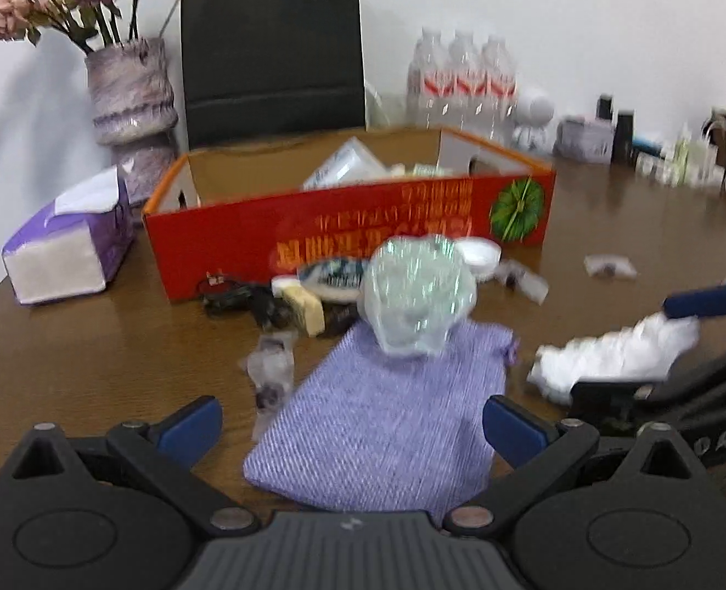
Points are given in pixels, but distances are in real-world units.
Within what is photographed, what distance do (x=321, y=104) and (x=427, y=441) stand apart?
50.6 cm

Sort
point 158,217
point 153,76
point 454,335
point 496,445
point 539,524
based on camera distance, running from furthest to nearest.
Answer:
point 153,76 > point 158,217 > point 454,335 > point 496,445 > point 539,524

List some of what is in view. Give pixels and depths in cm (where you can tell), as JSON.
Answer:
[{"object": "clutter", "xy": [268, 303], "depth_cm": 25.1}, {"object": "box", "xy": [350, 226], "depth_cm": 29.1}, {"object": "wall", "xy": [575, 12], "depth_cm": 61.6}, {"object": "vase", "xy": [132, 94], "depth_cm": 45.2}, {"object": "clear bag", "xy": [419, 303]}]

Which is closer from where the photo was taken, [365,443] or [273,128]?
[365,443]

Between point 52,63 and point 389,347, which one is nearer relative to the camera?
point 389,347

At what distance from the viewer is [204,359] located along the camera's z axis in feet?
0.762

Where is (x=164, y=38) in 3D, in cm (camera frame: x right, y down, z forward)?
(-31.5, -41.5, 50.8)

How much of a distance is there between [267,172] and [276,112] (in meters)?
0.123

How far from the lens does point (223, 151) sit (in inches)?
17.46

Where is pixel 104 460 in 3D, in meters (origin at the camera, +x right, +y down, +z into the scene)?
(-0.062, 0.040, 0.078)

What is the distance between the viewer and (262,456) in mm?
161

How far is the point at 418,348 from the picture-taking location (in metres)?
0.193

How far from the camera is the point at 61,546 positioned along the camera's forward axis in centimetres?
4.0

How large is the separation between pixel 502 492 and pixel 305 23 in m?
0.591

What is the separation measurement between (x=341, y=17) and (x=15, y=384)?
0.566m

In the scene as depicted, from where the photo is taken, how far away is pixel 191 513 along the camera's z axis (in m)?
0.059

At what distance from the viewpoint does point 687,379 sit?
0.370ft

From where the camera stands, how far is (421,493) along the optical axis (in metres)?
0.142
